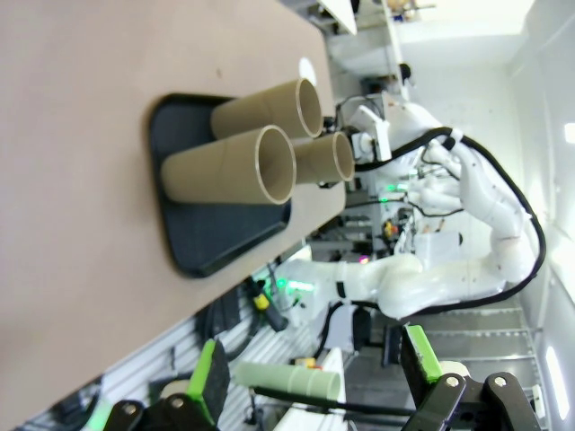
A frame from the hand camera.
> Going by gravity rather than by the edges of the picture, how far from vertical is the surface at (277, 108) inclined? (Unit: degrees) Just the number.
3
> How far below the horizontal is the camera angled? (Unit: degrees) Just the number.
28
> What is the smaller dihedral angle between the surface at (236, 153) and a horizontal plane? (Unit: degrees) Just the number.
84
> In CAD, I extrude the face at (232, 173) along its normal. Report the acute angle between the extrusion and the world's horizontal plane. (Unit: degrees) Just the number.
6
